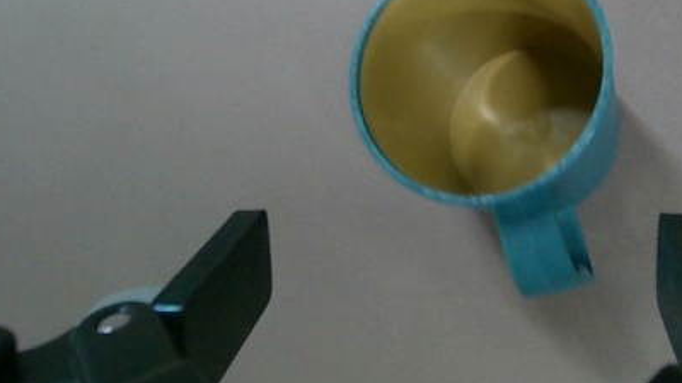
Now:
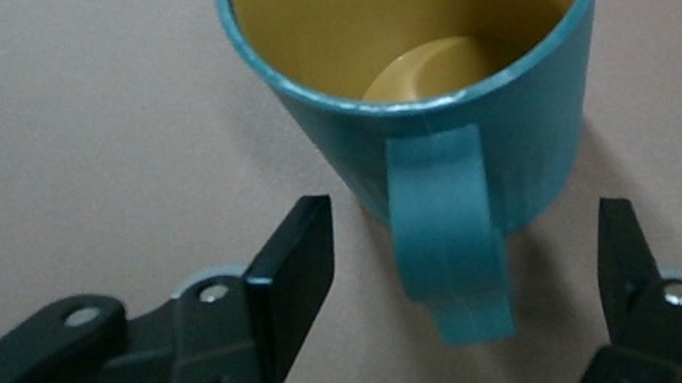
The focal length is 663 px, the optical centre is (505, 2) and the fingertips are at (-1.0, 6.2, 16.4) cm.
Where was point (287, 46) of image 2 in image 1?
[401, 126]
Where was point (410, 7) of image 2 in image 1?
[473, 45]
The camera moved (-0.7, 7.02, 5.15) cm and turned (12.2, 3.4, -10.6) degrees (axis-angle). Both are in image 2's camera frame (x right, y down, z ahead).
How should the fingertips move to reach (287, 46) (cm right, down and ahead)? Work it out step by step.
Same point in image 1: (401, 126)
Lens distortion: small
With the camera's turn undone = (401, 126) rotated by (-12.2, -3.4, 10.6) degrees = (316, 255)
Shift in y = 255 − 46 = 209 px
Pixels from centre = 255 − 2 = 253 px
Depth = (focal length × move down − pixels from centre × move ahead) / shift = (663 × 7.02 − 253 × 5.15) / 209 = (4654.26 − 1302.95) / 209 = 3351.31 / 209 = 16.0 cm
Right of the camera = (x − centre x) × depth / focal length = (287 − 505) × 16.0 / 663 = -5.3 cm
Down from the camera = (y − centre y) × depth / focal length = (46 − 2) × 16.0 / 663 = 1.1 cm
From the fingertips = (right, down, depth) − fingertips = (-5.3, 1.1, 16.0) − (-1.0, 6.2, 16.4) = (-4.3, -5.1, -0.4) cm
Would the fingertips close on that exact spot? no
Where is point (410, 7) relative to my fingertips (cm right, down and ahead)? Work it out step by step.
Same point in image 1: (473, 45)
Lens distortion: small
With the camera's turn undone = (473, 45) rotated by (-12.2, -3.4, 10.6) degrees = (410, 180)
Shift in y = 180 − 7 = 173 px
Pixels from centre = 180 − 2 = 178 px
Depth = (focal length × move down − pixels from centre × move ahead) / shift = (663 × 7.02 − 178 × 5.15) / 173 = (4654.26 − 916.7) / 173 = 3737.56 / 173 = 21.6 cm
Right of the camera = (x − centre x) × depth / focal length = (410 − 505) × 21.6 / 663 = -3.1 cm
Down from the camera = (y − centre y) × depth / focal length = (7 − 2) × 21.6 / 663 = 0.2 cm
From the fingertips = (right, down, depth) − fingertips = (-3.1, 0.2, 21.6) − (-1.0, 6.2, 16.4) = (-2.1, -6.0, 5.2) cm
Would the fingertips close on that exact spot? no
